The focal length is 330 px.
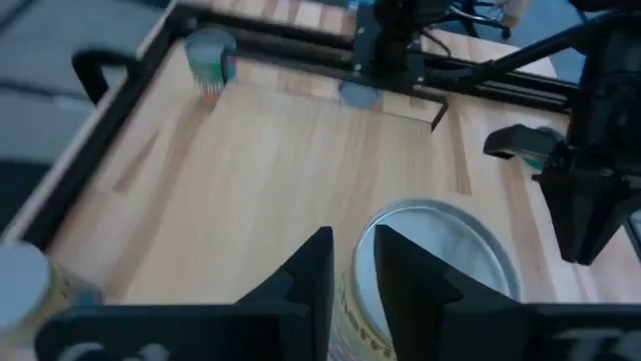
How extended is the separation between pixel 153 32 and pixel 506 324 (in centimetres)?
62.5

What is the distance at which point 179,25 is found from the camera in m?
0.533

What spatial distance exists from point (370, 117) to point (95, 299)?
0.308 metres

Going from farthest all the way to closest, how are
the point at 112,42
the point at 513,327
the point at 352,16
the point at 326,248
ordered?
the point at 112,42
the point at 352,16
the point at 326,248
the point at 513,327

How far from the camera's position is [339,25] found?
0.627 metres

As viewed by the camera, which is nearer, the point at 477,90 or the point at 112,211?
the point at 112,211

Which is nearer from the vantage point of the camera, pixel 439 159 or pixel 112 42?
pixel 439 159

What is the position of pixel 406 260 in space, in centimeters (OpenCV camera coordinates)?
(2.0, 1.9, 7.9)

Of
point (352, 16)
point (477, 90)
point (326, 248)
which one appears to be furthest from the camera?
point (352, 16)

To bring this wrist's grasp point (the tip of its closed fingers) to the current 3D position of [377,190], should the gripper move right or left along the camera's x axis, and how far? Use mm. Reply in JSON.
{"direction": "right", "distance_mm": 33}

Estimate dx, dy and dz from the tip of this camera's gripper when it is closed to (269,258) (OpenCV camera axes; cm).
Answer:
(-4.6, 3.1, 10.8)

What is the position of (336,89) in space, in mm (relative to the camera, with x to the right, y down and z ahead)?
(20, -153, 530)

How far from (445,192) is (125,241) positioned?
402 millimetres

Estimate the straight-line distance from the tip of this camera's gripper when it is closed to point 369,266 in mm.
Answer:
20

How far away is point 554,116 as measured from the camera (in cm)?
57.5

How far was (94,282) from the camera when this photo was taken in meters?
0.324

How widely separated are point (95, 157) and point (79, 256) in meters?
0.125

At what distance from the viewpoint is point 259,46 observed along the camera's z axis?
544 mm

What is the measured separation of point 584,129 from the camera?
0.261 meters

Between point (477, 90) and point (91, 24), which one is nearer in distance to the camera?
point (477, 90)

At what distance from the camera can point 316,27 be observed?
0.613m

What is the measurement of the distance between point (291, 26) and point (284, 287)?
596mm

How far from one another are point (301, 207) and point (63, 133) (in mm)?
1576

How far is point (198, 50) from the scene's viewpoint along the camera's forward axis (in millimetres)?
414

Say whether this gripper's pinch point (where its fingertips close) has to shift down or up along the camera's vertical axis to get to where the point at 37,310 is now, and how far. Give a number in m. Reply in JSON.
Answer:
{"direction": "down", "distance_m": 0.072}

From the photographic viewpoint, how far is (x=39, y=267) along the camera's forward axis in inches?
9.53

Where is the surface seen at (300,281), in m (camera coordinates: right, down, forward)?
(-0.005, 0.020, 0.068)
